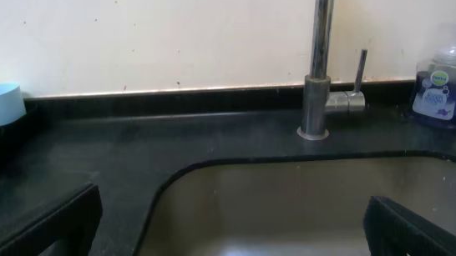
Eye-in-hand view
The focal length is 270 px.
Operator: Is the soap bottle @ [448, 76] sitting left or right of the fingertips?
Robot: Right
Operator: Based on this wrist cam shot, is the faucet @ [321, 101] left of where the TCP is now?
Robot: Nope
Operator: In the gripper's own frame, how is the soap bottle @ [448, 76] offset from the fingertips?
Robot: 0.313 meters right / 0.072 meters down / 0.314 meters forward
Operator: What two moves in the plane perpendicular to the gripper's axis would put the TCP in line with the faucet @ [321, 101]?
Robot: 0.122 meters right / 0.100 meters down
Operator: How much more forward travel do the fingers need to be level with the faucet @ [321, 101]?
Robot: Approximately 0.283 meters
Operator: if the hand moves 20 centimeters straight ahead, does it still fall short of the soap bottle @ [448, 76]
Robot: Yep
